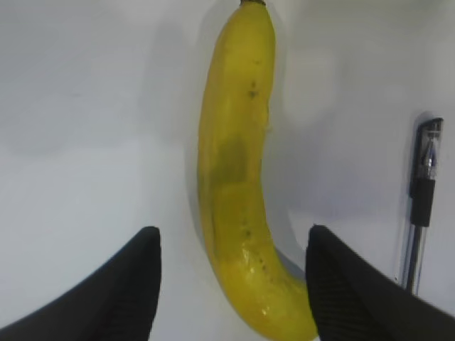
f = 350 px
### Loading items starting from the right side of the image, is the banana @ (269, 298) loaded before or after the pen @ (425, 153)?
After.

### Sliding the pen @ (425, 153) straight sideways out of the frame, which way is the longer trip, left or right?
Left.

